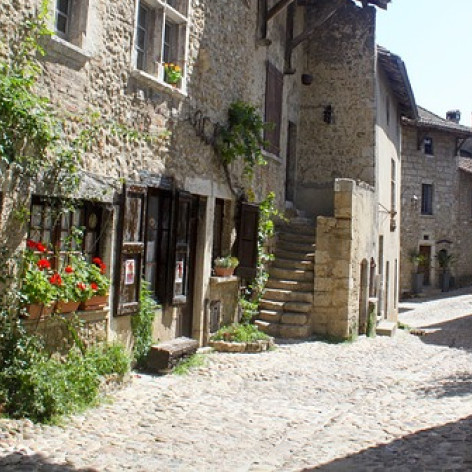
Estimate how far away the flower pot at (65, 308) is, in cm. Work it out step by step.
Edges: (54, 307), (79, 307)
Actual size ~ 21.3 cm
Size in pixels = 79 - 54 = 25 px
Focal length ~ 710 px
Depth = focal length * actual size / size in pixels = 710 * 21.3 / 25 = 604.9 cm
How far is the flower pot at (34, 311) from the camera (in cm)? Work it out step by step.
Edges: (21, 311), (52, 311)
Actual size ~ 24.3 cm
Size in pixels = 52 - 21 = 31 px
Depth = focal length * actual size / size in pixels = 710 * 24.3 / 31 = 556.5 cm
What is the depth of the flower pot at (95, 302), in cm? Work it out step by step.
Edges: (80, 304), (108, 301)
Actual size ~ 25.3 cm
Size in pixels = sqrt((108 - 80)**2 + (304 - 301)**2) = 28 px
Depth = focal length * actual size / size in pixels = 710 * 25.3 / 28 = 641.5 cm
